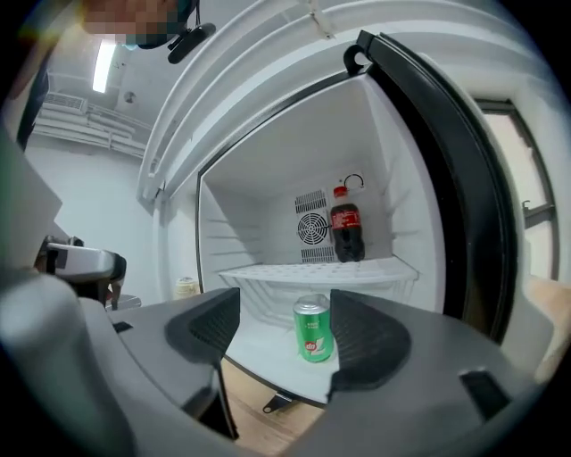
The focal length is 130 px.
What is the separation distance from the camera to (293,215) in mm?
380

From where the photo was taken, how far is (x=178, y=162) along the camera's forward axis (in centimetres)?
115.4

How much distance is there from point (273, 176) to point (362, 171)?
0.707 ft

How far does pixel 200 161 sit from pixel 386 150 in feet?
5.392

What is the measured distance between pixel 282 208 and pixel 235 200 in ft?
0.461

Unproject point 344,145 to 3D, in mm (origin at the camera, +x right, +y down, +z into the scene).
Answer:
(112, -156, 226)

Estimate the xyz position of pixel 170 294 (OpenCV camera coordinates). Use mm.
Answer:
(-1773, 1060, 1541)

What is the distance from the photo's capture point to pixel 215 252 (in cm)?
29.2

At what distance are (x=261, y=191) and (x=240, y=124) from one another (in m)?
0.915

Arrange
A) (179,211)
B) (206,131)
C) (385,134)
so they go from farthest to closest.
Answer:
(179,211)
(206,131)
(385,134)

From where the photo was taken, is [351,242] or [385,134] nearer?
[385,134]

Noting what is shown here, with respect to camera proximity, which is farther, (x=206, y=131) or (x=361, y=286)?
(x=206, y=131)

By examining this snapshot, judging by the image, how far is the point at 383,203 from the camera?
0.233 meters

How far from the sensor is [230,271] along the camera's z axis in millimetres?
290

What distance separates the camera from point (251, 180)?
0.328 metres

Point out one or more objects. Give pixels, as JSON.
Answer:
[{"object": "strip light", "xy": [103, 64]}]

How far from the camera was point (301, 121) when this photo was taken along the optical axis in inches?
6.85

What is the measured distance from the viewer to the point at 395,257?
19.4cm
